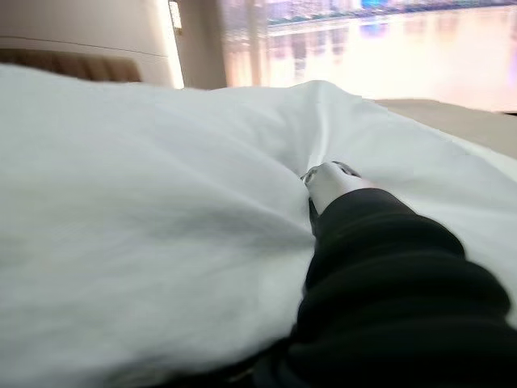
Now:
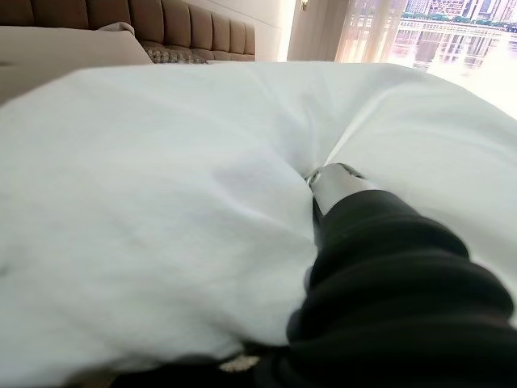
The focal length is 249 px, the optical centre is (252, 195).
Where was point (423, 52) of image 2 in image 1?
[298, 51]
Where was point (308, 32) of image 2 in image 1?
[194, 54]
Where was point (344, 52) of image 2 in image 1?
[233, 66]
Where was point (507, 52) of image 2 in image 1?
[361, 35]
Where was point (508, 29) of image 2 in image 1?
[353, 16]
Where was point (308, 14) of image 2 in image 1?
[186, 37]
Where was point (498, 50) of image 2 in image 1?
[354, 35]
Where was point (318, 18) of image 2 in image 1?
[198, 39]
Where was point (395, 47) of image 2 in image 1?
[273, 51]
